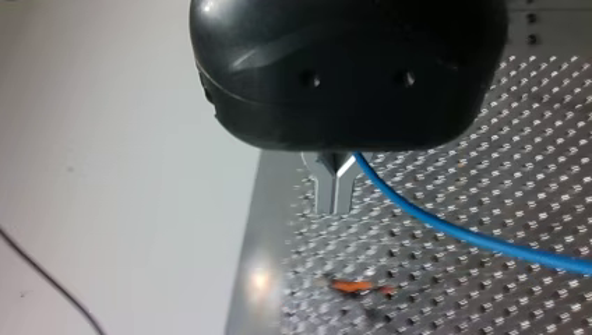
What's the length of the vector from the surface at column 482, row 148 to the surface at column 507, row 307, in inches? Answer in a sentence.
Measured point to point, the surface at column 482, row 148 and the surface at column 507, row 307 are 6.1in apart.

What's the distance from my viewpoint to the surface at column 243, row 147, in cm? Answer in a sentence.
The depth of the surface at column 243, row 147 is 49.1cm.

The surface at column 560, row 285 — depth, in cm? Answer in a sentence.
The camera sees the surface at column 560, row 285 at a depth of 36.8cm.

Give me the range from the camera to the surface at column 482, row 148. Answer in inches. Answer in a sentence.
The surface at column 482, row 148 has a depth from the camera of 17.0in.

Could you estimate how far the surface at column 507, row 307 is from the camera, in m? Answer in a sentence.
Along the camera's viewing axis, the surface at column 507, row 307 is 0.369m out.

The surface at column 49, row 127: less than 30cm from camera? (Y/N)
N.

